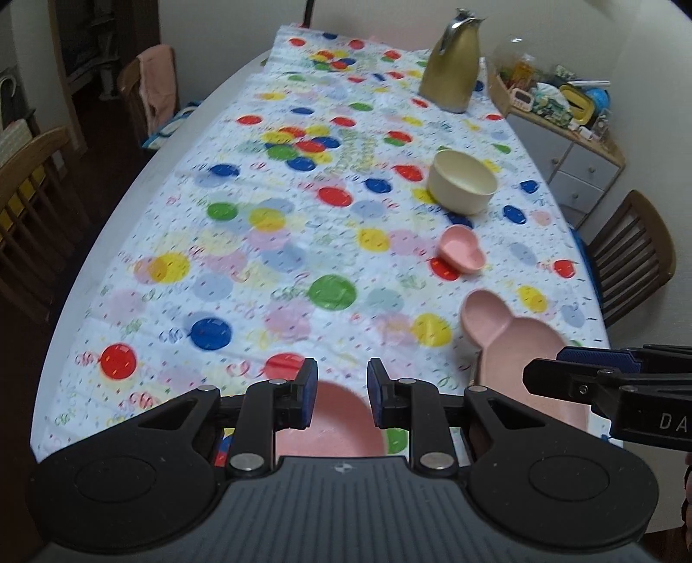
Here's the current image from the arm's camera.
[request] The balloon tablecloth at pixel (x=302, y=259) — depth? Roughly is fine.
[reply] 38 cm
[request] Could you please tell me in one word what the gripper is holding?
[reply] Nothing
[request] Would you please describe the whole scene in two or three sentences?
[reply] A black two-fingered gripper is open above a long table covered with a white cloth printed with colourful balloons and streamers. Several pink dishes, a cream bowl and a gold-coloured jug sit on the table. Wooden chairs stand around it, and a small cabinet with a cluttered top is in the back right corner.
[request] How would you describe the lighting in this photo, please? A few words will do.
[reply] Soft and fairly dim indoor lighting
